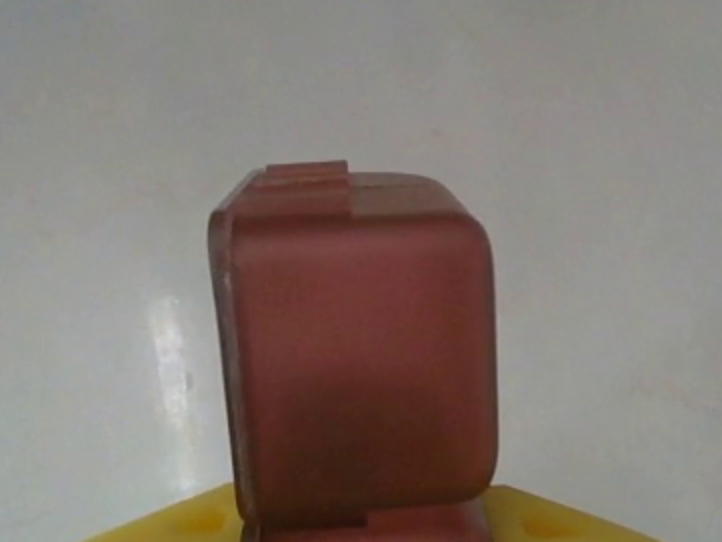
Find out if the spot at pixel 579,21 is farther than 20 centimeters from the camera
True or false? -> true
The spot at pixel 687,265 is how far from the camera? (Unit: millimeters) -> approx. 255 millimeters
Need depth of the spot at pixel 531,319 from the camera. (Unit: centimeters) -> approx. 26.5 centimeters
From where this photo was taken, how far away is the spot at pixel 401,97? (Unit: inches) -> approx. 11.9 inches
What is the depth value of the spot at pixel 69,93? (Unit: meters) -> approx. 0.352 meters
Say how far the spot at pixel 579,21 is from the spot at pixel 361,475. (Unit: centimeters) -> approx. 26.3 centimeters
